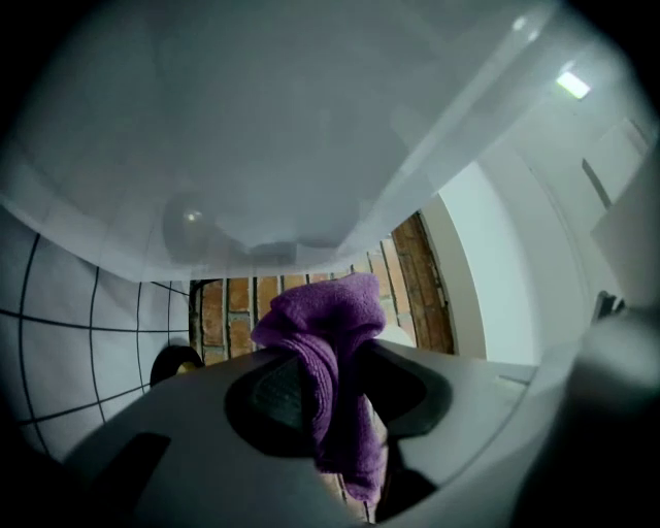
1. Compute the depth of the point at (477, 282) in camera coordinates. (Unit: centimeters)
Roughly 35.4 centimeters from the viewpoint.
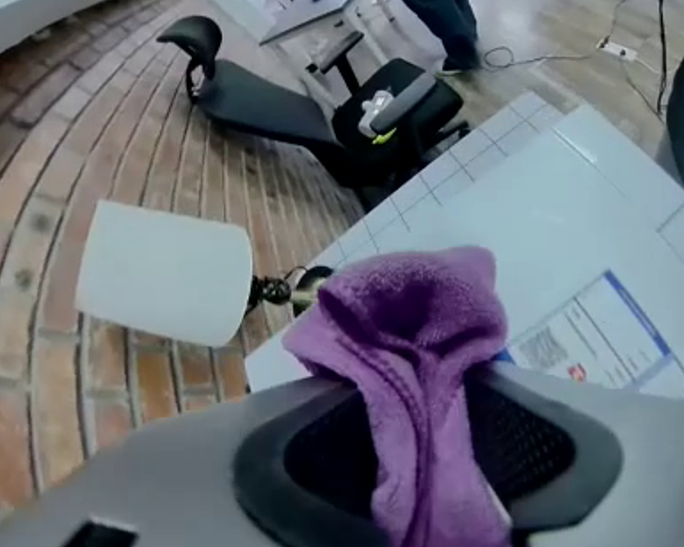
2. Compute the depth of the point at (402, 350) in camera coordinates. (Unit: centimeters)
Roughly 9.8 centimeters from the viewpoint.
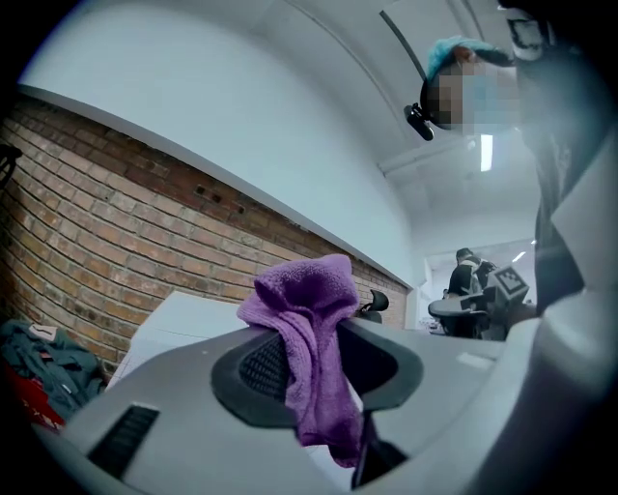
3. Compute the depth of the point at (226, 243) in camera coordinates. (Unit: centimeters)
Roughly 55.7 centimeters from the viewpoint.
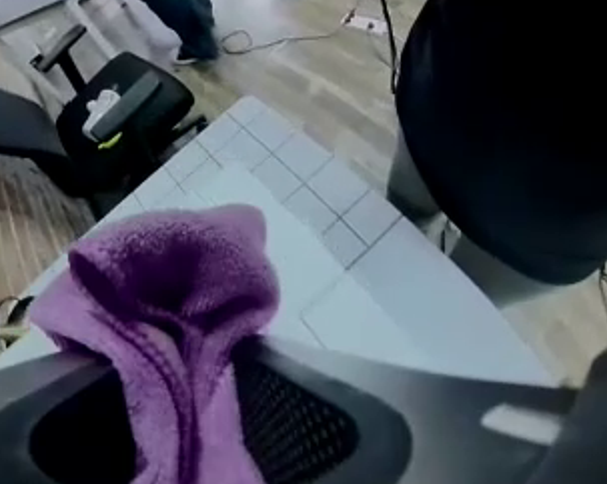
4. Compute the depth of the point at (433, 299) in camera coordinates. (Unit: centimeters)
Roughly 37.8 centimeters from the viewpoint.
